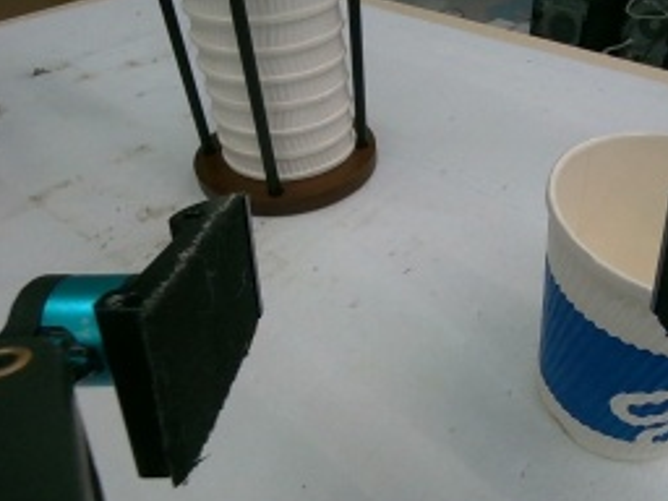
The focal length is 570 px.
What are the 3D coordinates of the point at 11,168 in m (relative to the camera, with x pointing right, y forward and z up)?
(-0.196, 0.380, 0.051)

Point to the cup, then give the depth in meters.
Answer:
(598,306), 0.141 meters

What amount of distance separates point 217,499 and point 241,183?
173 millimetres

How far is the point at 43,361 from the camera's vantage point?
0.070 m

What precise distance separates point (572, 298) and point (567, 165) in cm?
4.3

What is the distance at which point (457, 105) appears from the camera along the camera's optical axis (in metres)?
0.393

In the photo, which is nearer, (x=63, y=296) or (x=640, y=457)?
(x=63, y=296)

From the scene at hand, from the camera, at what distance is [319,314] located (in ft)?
0.836

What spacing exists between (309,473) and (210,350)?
4.98 inches

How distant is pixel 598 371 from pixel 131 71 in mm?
441

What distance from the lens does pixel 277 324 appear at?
0.252 meters

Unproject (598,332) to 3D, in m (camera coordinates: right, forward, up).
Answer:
(0.073, 0.147, -0.023)

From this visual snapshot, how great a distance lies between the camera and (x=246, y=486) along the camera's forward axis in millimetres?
197

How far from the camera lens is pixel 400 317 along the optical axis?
24.7cm

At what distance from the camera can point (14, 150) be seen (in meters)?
0.398

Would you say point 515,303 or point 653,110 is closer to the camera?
point 515,303

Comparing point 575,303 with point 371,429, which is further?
point 371,429

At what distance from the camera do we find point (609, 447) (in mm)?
180
